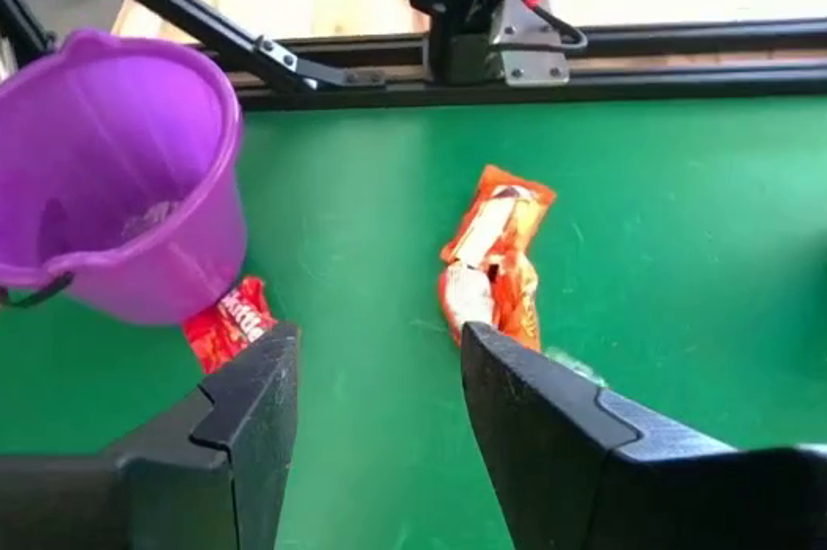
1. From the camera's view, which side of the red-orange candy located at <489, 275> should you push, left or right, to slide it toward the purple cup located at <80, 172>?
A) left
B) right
B)
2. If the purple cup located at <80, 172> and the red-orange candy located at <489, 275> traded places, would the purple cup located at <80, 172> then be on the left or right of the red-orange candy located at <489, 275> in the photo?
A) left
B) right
B)
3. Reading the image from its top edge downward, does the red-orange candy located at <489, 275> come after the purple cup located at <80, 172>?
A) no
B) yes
B)
